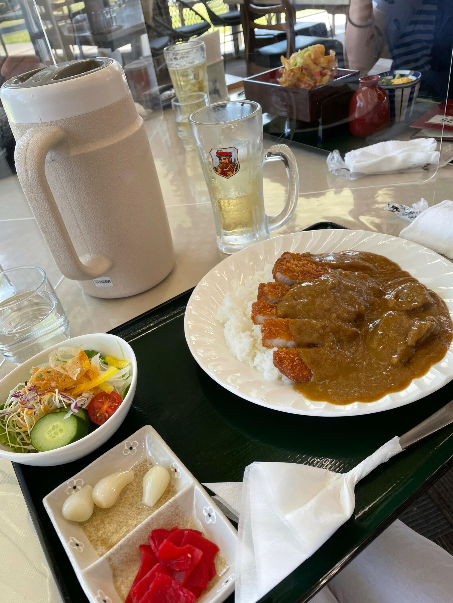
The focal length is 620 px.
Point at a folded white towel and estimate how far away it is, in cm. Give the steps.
Location: (392, 156)
Opposite edges: (344, 162), (437, 151)
Size in the image = √((437 - 344)² + (162 - 151)²) = 94 px
Actual size ≈ 12.2 cm
Distance = focal length × actual size / size in the image = 620 × 12.2 / 94 = 80.5 cm
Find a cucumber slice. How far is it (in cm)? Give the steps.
Location: (57, 431)
Opposite edges: (30, 438), (86, 423)
Size in the image = √((86 - 30)² + (438 - 423)²) = 58 px
Actual size ≈ 4.6 cm
Distance = focal length × actual size / size in the image = 620 × 4.6 / 58 = 49.2 cm
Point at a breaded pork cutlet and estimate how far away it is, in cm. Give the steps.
Location: (296, 269)
Opposite edges: (272, 269), (327, 269)
Size in the image = 327 - 272 = 55 px
Actual size ≈ 5.1 cm
Distance = focal length × actual size / size in the image = 620 × 5.1 / 55 = 57.5 cm
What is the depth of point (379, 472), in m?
0.469
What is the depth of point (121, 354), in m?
0.549
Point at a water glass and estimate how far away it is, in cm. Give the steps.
Location: (240, 172)
Opposite edges: (224, 102), (254, 242)
Size in the image = √((254 - 224)² + (242 - 102)²) = 143 px
Actual size ≈ 15.3 cm
Distance = focal length × actual size / size in the image = 620 × 15.3 / 143 = 66.3 cm
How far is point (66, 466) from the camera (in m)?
0.508
